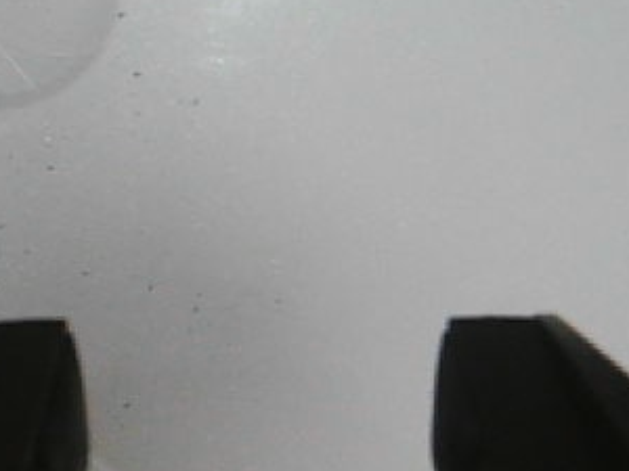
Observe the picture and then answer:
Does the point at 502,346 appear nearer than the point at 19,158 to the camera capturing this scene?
Yes

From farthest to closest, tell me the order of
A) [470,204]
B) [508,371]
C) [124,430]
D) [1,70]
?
[470,204], [1,70], [124,430], [508,371]

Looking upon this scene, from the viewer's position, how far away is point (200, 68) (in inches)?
14.54

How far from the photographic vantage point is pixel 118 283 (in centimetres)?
34.0

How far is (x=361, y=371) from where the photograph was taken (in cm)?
35.0

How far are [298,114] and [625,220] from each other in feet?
0.409

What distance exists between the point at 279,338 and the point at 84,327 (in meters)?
0.064

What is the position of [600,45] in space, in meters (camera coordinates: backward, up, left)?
(-0.409, 0.075, -0.112)

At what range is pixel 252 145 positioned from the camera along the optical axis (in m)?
0.365

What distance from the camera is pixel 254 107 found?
369 millimetres

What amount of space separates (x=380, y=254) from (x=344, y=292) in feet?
0.063

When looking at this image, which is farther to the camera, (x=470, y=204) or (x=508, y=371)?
(x=470, y=204)

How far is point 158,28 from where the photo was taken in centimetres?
37.0

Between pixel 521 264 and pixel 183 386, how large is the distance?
0.126 meters

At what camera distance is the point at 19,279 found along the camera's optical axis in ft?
1.094

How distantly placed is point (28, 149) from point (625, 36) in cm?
23.5

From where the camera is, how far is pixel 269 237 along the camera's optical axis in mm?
356

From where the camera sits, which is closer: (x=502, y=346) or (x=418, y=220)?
(x=502, y=346)

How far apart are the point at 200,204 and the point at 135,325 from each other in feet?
0.155

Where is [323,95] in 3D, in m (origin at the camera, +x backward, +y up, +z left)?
(-0.377, 0.051, -0.004)

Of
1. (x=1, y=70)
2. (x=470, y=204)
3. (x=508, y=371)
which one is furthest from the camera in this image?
(x=470, y=204)

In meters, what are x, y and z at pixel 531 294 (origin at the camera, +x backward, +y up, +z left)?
(-0.371, -0.020, -0.075)

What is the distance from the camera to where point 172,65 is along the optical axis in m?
0.367
